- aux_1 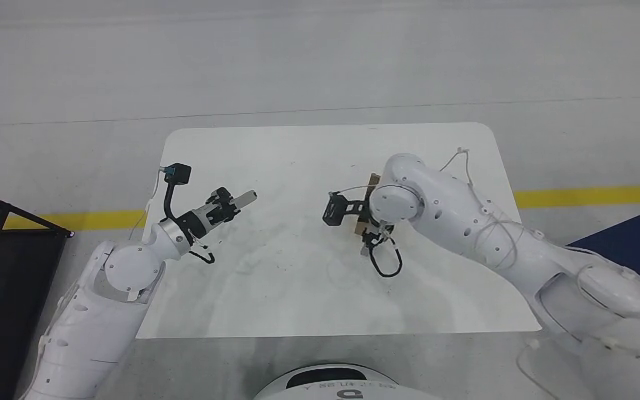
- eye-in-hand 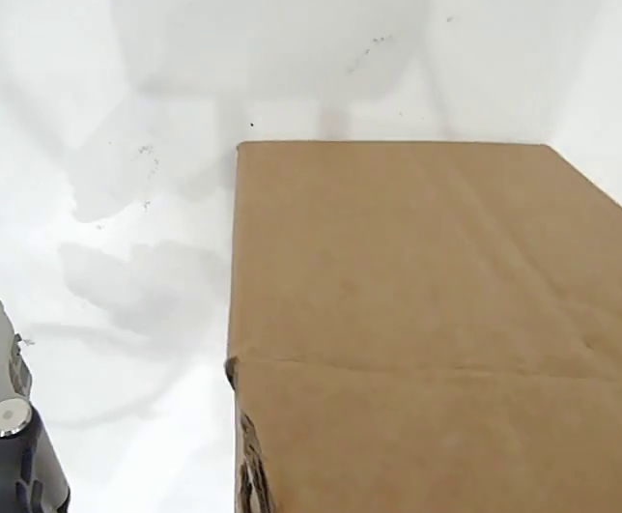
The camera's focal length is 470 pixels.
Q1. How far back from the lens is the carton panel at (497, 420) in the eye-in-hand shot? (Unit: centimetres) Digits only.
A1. 6

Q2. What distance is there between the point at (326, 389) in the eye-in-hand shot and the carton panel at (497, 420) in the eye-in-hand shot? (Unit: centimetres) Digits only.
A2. 2

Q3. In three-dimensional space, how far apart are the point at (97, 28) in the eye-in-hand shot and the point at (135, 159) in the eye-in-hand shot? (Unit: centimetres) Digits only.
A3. 3

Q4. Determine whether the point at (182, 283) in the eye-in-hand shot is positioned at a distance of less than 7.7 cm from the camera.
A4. no

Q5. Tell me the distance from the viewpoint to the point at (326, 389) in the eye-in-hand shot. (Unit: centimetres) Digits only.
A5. 6

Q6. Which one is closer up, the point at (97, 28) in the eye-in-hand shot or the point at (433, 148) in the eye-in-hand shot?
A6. point at (97, 28) in the eye-in-hand shot

